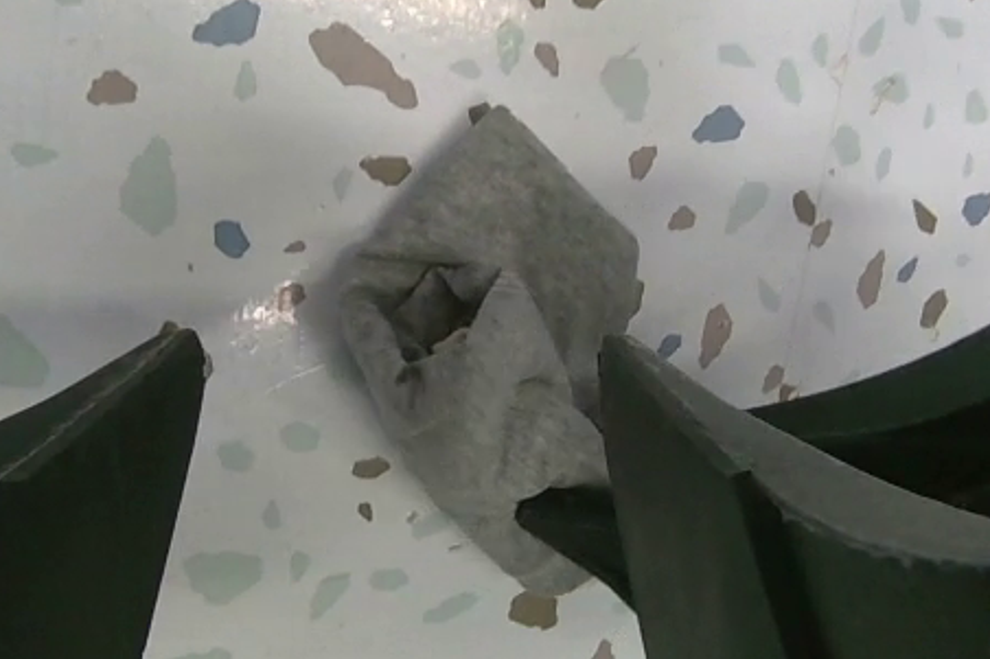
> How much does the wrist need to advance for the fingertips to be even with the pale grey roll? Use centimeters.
4.3 cm
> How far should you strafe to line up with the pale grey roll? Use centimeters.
1.7 cm to the right
